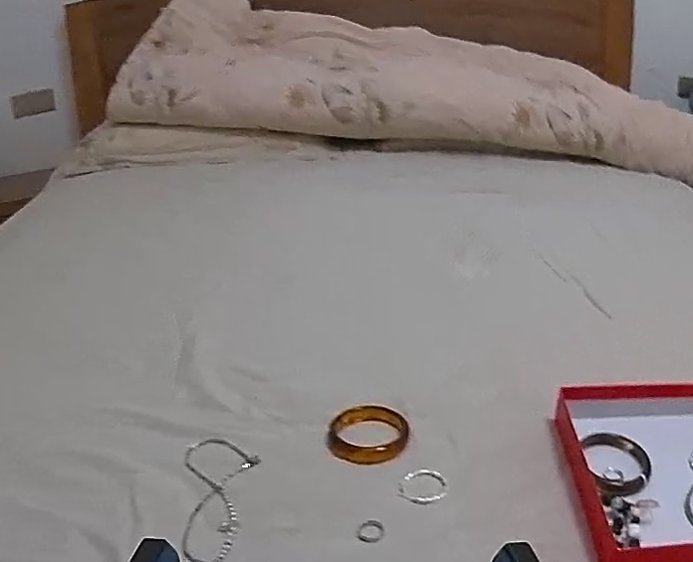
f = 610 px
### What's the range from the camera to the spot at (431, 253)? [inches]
I'd estimate 37.1 in.

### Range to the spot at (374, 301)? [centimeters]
It's 79.7 cm away.

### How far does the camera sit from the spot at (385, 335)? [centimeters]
The depth is 71.8 cm.

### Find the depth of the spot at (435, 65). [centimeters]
It's roughly 158.2 cm from the lens.

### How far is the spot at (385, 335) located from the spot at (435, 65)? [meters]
Somewhere around 1.101 m.

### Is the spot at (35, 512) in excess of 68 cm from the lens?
No

